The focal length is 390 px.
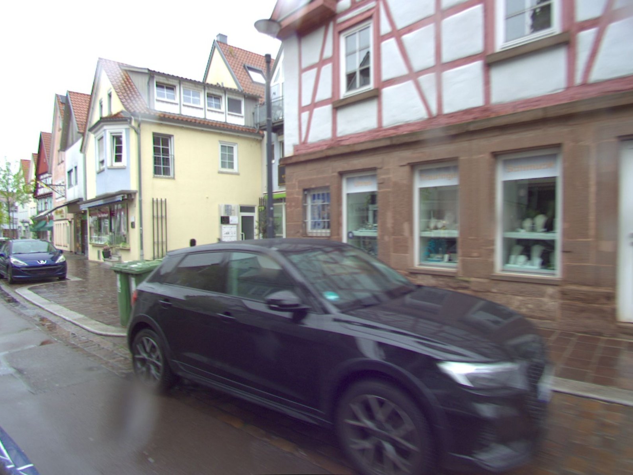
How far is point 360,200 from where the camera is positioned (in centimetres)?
823

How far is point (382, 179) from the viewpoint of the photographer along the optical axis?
279 inches

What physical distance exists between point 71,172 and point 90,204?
7690 millimetres

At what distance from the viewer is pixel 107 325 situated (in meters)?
16.9

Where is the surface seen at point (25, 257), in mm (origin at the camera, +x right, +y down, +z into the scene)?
(-9918, 664, 13191)

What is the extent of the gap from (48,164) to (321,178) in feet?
145

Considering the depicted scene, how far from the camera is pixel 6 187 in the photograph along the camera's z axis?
25.4 meters

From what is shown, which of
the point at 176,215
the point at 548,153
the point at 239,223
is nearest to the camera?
the point at 548,153

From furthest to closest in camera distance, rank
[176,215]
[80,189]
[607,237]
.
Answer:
[80,189]
[176,215]
[607,237]

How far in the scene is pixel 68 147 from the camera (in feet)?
93.1

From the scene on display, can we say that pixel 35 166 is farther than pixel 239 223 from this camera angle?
Yes

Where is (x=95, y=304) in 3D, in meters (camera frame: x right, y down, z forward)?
(-5.02, 1.48, 8.86)

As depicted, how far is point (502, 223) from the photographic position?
5.93 metres

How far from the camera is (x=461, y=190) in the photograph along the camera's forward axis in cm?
624

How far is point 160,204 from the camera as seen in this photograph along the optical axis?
17.1 meters

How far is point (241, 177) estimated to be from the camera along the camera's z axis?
64.8 ft

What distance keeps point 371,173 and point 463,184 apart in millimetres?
1812

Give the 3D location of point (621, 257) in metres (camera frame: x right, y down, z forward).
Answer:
(3.66, 0.23, 4.84)

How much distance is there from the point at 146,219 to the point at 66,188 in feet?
54.2

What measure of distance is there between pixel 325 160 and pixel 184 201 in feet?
38.1

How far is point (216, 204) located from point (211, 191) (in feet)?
2.19

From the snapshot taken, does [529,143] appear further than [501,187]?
No

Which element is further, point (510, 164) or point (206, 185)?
point (206, 185)
